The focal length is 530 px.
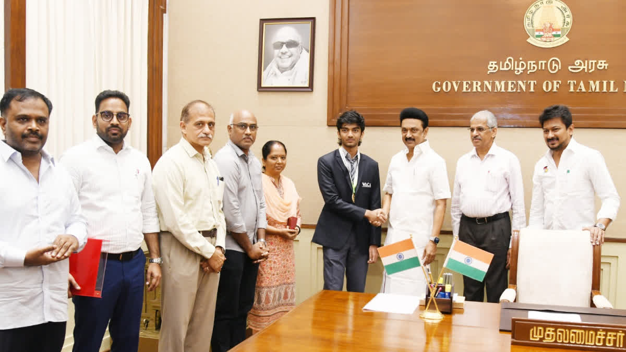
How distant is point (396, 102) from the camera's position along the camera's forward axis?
4.27 m

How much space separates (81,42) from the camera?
3.56 m

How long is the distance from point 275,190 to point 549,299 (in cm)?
187

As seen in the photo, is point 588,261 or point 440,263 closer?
point 588,261

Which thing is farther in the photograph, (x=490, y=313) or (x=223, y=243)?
(x=223, y=243)

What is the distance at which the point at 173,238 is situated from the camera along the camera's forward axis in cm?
285

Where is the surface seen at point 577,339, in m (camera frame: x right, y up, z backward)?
(0.92, -0.57, -1.85)

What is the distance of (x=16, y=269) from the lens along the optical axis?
6.61ft

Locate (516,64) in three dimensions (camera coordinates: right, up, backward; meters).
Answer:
(1.56, 0.85, -4.06)

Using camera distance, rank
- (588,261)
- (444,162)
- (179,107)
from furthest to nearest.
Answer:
(179,107), (444,162), (588,261)

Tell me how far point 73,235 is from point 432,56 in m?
3.05

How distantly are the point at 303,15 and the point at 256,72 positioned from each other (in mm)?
616

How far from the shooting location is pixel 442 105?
4191mm

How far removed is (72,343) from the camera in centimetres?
354

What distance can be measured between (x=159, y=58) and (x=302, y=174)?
1558 millimetres

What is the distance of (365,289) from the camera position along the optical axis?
4352mm

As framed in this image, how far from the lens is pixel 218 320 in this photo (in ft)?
10.8

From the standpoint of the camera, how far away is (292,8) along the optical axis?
4.45m

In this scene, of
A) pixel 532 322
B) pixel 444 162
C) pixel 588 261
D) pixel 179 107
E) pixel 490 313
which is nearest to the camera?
pixel 532 322

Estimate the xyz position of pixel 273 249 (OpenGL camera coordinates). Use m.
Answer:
(-0.27, -0.51, -3.69)

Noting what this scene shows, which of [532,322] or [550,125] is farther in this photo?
[550,125]

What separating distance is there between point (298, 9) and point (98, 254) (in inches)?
112

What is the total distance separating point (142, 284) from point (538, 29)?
333 centimetres
